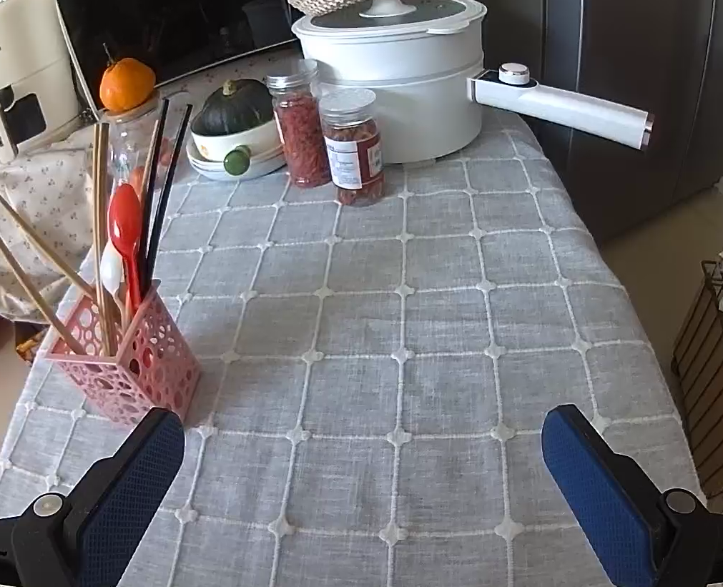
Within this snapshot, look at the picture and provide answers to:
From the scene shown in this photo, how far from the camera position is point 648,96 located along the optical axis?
1.848ft

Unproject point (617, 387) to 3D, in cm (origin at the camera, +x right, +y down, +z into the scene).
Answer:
(19.2, 7.2, 28.6)

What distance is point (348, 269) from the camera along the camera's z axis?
0.419 m

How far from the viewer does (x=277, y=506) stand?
0.885ft

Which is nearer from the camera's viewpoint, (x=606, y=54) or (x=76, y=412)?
(x=76, y=412)

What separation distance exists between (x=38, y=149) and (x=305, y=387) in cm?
65.5

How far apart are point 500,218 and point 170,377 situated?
13.67 inches

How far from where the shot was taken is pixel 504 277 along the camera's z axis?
1.258 ft

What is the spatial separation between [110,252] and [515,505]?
319mm

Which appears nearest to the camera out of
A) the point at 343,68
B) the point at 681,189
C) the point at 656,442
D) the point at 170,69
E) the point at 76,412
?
the point at 656,442

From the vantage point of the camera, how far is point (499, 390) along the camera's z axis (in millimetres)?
308

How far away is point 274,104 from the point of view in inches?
17.88

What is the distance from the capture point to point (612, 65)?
49.3 centimetres

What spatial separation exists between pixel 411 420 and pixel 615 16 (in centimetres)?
57.6

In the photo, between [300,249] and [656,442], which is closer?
[656,442]

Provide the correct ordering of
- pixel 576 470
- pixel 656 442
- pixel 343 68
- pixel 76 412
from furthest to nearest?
pixel 343 68 → pixel 76 412 → pixel 656 442 → pixel 576 470

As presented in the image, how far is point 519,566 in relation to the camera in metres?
0.215

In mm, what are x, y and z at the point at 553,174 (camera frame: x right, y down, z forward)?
(230, -143, 480)

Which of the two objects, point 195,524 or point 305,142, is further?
point 305,142

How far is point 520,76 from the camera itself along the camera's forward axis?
416 millimetres

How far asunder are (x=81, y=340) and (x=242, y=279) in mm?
177

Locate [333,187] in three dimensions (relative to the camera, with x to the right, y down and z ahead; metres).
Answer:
(-0.034, -0.127, 0.519)
